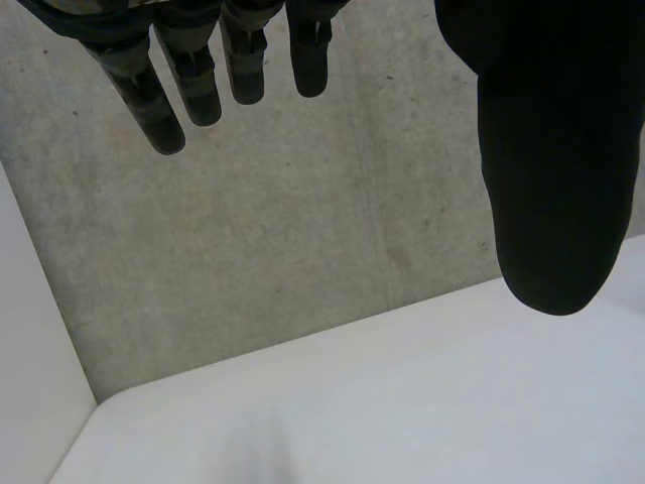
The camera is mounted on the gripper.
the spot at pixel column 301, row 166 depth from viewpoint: 69.9 cm.
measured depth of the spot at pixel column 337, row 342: 69.6 cm.
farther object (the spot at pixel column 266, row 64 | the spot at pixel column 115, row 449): The spot at pixel column 266, row 64.
